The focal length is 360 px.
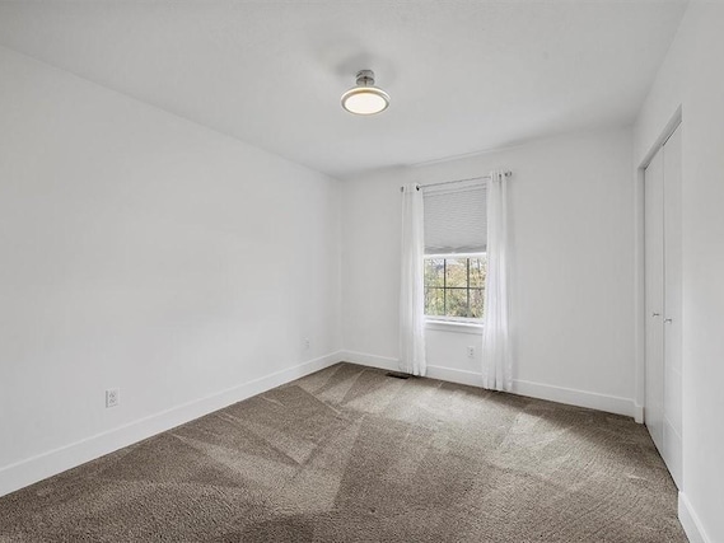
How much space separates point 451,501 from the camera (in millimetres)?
2091

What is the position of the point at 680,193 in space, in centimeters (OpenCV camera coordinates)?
(183, -45, 216)

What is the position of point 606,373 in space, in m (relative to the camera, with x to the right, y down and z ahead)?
(2.24, 0.94, 3.43)

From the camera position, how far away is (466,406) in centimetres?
352

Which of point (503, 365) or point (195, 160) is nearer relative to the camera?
point (195, 160)

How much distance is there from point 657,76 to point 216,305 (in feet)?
12.4

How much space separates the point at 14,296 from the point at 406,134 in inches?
126

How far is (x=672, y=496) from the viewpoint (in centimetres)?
215

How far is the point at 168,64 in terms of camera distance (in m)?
2.27

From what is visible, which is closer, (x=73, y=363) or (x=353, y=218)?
(x=73, y=363)

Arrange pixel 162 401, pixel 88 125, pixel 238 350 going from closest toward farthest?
pixel 88 125 < pixel 162 401 < pixel 238 350

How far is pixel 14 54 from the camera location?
2096mm

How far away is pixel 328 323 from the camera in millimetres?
4874

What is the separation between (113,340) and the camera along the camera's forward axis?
2593 mm

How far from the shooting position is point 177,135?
301 centimetres

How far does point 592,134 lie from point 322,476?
371cm

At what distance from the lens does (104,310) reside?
8.33 ft

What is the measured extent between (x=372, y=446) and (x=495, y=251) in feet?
7.64

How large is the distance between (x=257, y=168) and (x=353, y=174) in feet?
4.80

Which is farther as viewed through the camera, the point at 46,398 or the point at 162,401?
the point at 162,401

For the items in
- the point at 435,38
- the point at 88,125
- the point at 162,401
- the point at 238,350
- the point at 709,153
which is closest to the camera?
the point at 709,153

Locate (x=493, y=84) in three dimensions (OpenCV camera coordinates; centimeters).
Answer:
(91, -131, 258)

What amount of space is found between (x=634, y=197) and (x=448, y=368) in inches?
97.2
